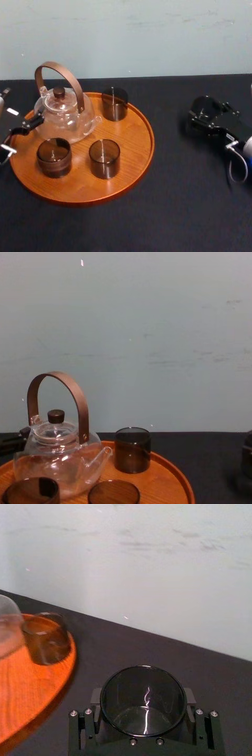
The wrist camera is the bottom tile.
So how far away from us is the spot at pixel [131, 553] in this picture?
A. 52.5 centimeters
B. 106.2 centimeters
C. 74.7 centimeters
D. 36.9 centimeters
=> D
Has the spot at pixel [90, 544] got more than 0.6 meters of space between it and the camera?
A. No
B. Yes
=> A
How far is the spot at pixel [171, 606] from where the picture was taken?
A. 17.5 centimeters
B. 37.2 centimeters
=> B
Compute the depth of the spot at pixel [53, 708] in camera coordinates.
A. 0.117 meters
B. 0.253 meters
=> B
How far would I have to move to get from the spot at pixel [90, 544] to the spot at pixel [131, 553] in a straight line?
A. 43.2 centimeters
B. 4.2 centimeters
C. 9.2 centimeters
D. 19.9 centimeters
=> C
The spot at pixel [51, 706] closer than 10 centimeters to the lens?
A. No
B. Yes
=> A
